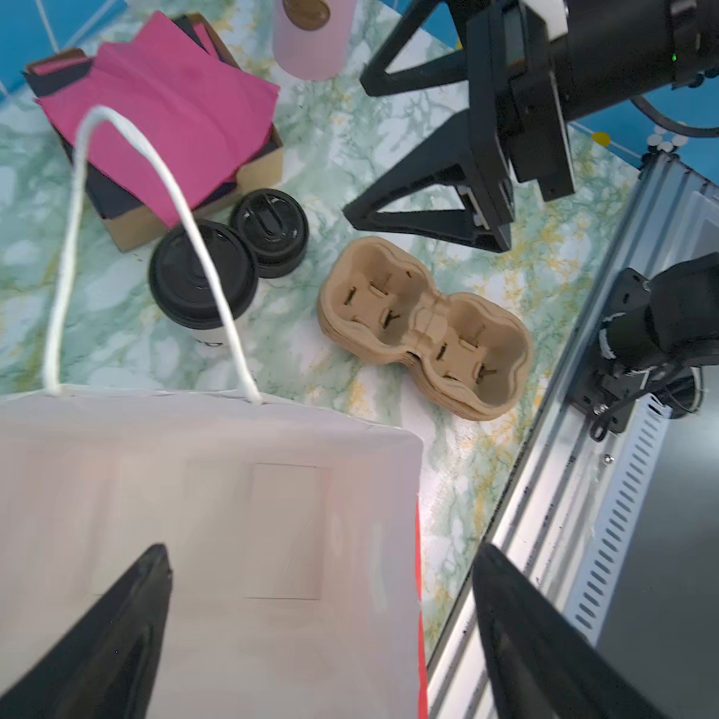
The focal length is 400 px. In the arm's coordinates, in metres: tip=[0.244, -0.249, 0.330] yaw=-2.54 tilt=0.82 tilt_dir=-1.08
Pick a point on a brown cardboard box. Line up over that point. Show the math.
Brown cardboard box: at (136, 226)
Spot straight below the gripper: (276, 509)
Error right in the image ~ -0.154 m
Error up in the image ~ 0.258 m
Image right, in the arm's axes = (cos(yaw), sin(yaw)) = (cos(-2.54), sin(-2.54)) = (-0.824, -0.566)
Image up, in the arm's axes = (-sin(yaw), cos(yaw)) = (0.566, -0.824)
Move = error right * image right + error up * image up = -0.154 * (-0.824, -0.566) + 0.258 * (0.566, -0.824) = (0.273, -0.125) m
Goal = tip + move = (0.244, -0.249) + (0.273, -0.125) = (0.517, -0.374) m
Length of the move = sqrt(0.273**2 + (-0.125)**2) = 0.300 m
Lined up before the move (within 0.02 m)? 0.300 >= 0.02, so no
